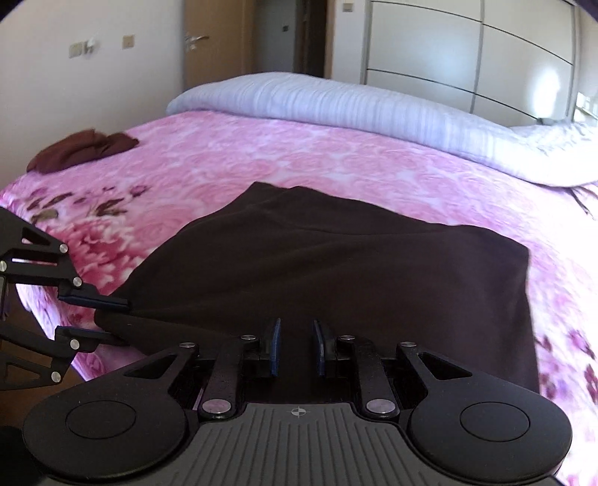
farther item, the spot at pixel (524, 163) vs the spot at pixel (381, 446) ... The spot at pixel (524, 163).
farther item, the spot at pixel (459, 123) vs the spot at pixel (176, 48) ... The spot at pixel (176, 48).
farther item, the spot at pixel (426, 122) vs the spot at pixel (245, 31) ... The spot at pixel (245, 31).
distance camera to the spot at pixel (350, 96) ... 732 millimeters.
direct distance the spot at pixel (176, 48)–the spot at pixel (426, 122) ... 1724 millimeters.
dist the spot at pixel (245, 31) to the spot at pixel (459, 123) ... 2055 millimeters.
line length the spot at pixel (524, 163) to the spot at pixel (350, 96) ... 564 millimeters.
